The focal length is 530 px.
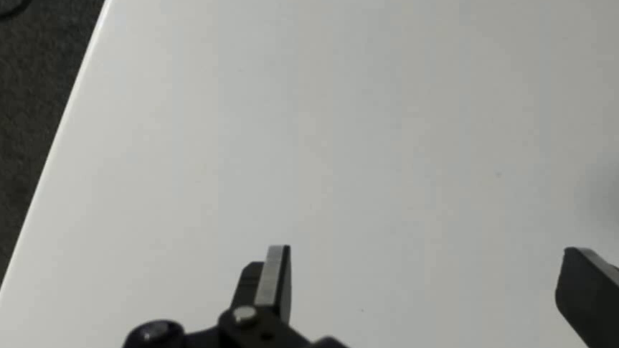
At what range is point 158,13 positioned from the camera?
0.888 feet

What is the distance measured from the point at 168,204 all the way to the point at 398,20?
0.549 ft

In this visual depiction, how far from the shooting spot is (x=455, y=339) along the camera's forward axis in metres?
0.335

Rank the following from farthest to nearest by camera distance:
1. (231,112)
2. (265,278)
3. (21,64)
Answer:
(21,64)
(231,112)
(265,278)

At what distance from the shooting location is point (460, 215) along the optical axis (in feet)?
0.978

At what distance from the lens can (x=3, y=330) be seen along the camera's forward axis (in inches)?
14.65

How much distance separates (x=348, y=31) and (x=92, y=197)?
0.181 m

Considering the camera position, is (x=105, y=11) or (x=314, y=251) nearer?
(x=105, y=11)

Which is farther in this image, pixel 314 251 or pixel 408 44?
pixel 314 251

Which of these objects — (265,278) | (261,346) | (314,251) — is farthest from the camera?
(314,251)

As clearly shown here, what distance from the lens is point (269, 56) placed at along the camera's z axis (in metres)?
0.273

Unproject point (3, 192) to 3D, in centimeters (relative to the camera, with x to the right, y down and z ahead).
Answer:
(-76.9, 4.9, 136.3)

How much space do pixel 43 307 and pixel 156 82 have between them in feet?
0.611

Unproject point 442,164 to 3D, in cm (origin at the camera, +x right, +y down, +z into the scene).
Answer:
(7.3, -0.5, 28.6)

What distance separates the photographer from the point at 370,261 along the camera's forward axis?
317mm

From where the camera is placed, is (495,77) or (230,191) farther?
(230,191)

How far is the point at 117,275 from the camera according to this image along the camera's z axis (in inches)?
13.44

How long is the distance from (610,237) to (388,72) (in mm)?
162

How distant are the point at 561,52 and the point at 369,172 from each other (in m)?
0.114

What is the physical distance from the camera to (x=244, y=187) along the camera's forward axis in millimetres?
305

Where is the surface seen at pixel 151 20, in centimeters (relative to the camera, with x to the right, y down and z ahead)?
(-7.9, -7.7, 27.3)

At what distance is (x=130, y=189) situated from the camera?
314mm

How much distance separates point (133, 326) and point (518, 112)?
28.0 centimetres
